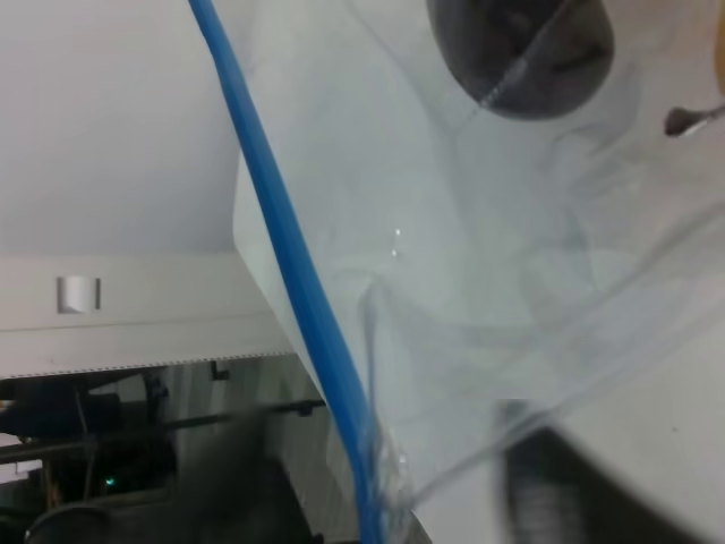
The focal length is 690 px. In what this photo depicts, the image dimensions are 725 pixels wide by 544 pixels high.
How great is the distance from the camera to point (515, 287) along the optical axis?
0.331 metres

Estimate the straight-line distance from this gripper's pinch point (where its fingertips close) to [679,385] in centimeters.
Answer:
16.1

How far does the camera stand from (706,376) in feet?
0.760

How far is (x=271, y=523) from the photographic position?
0.081 meters

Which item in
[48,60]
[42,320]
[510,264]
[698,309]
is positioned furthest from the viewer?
[42,320]

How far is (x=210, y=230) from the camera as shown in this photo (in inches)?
36.69

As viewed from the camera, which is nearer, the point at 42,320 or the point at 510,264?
the point at 510,264

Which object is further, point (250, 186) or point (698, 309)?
point (250, 186)

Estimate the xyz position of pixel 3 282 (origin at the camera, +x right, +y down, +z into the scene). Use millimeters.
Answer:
(-675, 19, 1302)

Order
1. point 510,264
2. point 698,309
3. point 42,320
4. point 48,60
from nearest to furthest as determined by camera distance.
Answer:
point 698,309 → point 510,264 → point 48,60 → point 42,320

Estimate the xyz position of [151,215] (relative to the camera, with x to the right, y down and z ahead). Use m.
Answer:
(-0.271, -0.072, 0.877)

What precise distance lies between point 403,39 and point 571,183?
16.4 cm

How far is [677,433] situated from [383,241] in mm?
226

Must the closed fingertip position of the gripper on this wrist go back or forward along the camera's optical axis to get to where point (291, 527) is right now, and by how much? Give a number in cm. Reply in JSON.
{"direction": "back", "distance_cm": 3.3}

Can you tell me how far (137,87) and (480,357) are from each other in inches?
20.73

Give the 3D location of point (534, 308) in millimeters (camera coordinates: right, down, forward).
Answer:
(78, 17, 319)

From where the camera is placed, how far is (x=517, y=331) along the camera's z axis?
0.325 metres

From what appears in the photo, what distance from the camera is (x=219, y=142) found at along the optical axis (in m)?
0.807

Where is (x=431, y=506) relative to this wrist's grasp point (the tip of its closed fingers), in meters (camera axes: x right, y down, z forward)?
(0.033, 0.098, 0.260)

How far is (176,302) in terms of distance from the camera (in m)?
1.478

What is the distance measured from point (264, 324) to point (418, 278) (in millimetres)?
1253

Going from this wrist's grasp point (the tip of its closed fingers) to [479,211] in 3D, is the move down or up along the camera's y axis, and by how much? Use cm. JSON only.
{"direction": "up", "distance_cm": 6.2}

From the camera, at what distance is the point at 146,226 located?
0.889 metres

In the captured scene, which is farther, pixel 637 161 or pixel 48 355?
pixel 48 355

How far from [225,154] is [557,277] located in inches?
23.27

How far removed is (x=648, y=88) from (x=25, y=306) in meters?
1.346

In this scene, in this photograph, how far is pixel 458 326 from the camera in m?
0.362
